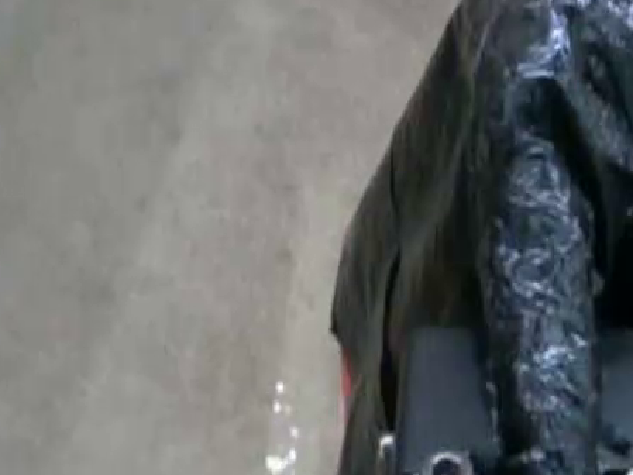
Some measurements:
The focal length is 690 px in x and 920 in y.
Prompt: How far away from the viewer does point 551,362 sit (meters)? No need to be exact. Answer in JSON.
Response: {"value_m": 0.10}

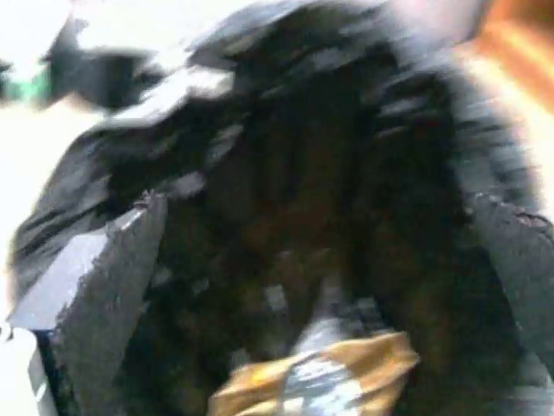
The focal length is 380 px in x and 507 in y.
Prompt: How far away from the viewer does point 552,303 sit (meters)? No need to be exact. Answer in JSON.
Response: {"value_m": 0.09}

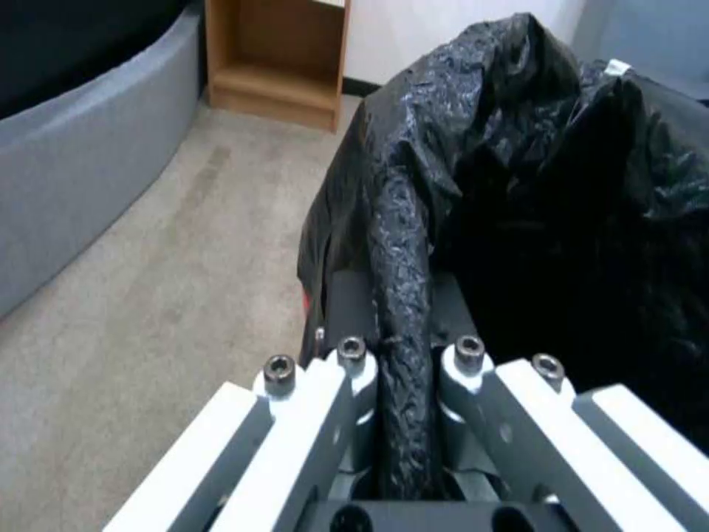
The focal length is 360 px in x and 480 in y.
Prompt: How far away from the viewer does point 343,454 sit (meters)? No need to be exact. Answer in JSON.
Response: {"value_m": 0.09}

